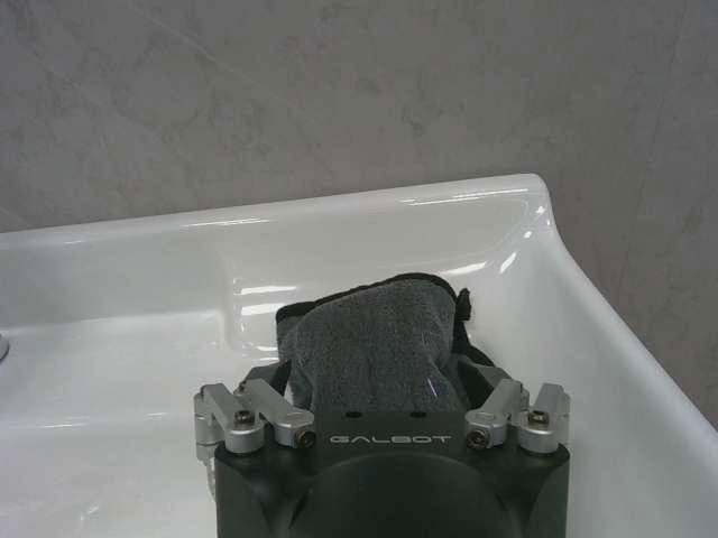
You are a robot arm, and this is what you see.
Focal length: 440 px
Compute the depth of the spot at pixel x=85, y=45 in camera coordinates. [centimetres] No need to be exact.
26
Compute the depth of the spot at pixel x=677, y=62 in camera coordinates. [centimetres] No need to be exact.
27
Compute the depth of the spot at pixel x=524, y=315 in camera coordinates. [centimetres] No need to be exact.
26
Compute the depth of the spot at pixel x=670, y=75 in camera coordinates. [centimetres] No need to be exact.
27
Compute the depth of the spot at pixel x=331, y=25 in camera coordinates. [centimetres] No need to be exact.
25
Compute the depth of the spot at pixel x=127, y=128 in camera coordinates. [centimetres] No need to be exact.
28
